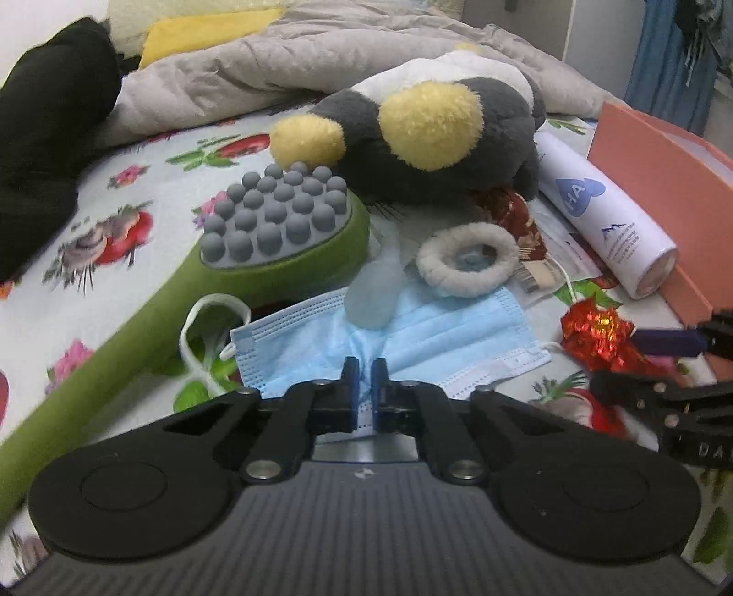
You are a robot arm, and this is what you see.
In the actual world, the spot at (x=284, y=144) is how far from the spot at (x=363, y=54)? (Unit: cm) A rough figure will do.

30 centimetres

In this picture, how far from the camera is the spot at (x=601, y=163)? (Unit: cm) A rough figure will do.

27 centimetres

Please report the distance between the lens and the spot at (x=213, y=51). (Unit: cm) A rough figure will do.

37 centimetres

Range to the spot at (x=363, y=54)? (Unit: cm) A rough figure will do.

40 centimetres

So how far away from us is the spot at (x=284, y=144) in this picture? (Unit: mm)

214 millimetres

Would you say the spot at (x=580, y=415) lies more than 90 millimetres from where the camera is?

yes

